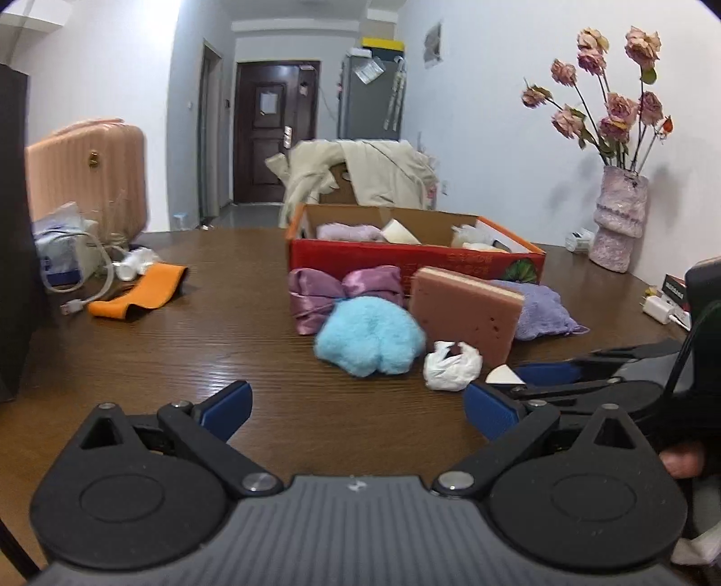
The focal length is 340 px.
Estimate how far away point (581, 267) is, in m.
0.619
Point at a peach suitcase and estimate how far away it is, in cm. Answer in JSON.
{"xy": [91, 163], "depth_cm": 38.3}
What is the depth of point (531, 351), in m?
0.318
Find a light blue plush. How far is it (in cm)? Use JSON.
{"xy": [369, 334], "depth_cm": 27.6}
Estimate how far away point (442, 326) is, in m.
0.300
